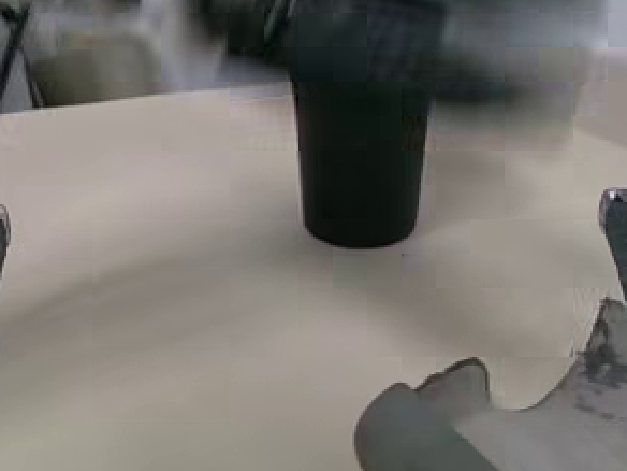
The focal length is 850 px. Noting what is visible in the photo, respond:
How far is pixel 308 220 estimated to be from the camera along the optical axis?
439 millimetres

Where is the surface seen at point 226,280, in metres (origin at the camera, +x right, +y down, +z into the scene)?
(-0.041, 0.021, 0.397)

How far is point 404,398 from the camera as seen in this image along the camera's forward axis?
10.68 inches

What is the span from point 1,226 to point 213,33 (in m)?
0.170

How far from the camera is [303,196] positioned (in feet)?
1.435

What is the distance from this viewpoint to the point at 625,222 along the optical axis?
0.333 ft

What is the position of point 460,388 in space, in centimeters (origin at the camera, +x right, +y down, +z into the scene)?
(4.9, 5.1, 29.7)

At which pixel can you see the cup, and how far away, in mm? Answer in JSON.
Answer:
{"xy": [363, 140], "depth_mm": 403}

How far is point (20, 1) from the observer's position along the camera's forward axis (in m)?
0.264

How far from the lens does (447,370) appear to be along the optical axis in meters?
0.289

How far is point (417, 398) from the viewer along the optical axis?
27.3 centimetres

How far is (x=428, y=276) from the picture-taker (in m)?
0.408
